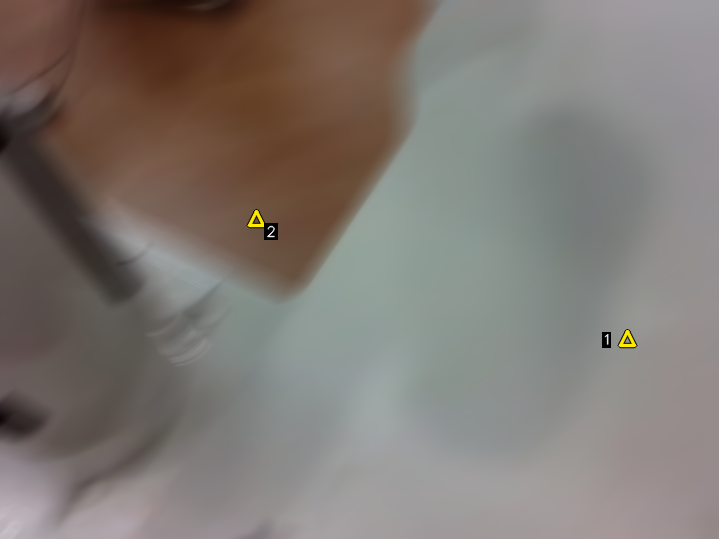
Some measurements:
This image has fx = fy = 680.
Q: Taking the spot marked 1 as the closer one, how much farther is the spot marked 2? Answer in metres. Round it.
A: 0.67 m
